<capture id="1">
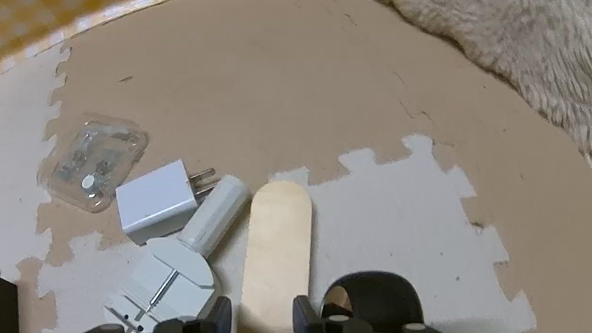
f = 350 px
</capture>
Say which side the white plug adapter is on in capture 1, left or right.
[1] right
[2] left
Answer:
2
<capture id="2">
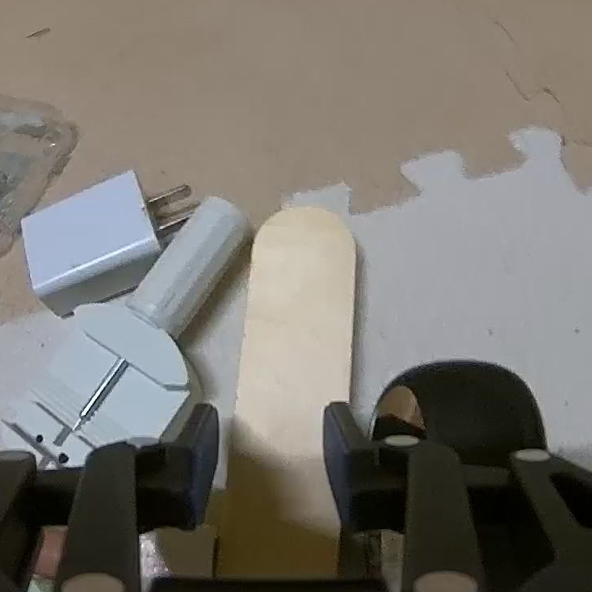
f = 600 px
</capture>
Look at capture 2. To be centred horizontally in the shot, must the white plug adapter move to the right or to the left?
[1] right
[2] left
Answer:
1
